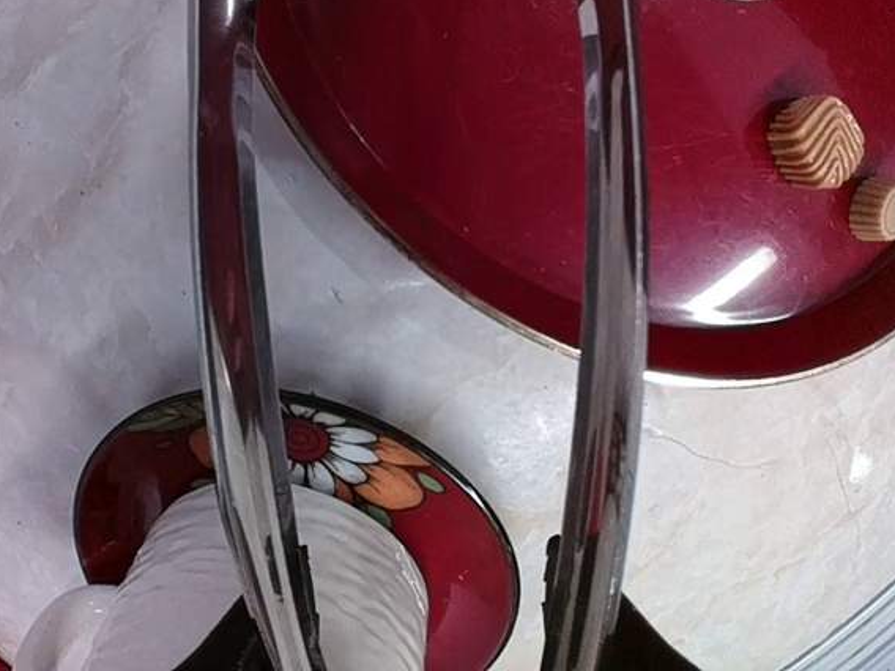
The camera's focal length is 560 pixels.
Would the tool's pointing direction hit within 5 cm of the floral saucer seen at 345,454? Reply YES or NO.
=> YES
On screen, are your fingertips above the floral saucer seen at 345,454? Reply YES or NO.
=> NO.
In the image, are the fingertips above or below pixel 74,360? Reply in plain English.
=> The fingertips appear below pixel 74,360 in the image.
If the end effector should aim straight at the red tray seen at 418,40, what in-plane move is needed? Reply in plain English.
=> About 0.2 cm left and 8.7 cm up.
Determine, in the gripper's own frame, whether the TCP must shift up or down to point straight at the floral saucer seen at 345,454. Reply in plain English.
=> It's down in the gripper's frame.
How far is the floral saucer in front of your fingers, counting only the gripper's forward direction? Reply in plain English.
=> Something like 6.1 cm.
